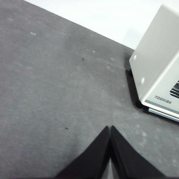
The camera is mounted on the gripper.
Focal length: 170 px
Where does the oven located at [163, 60] sit, left or right, with respect to the gripper? Tell me briefly.
Answer: Easy: right.
Along the gripper's forward direction, how far do the fingertips have left to the oven located at [163, 60]? Tell me briefly.
Answer: 22.4 centimetres ahead.
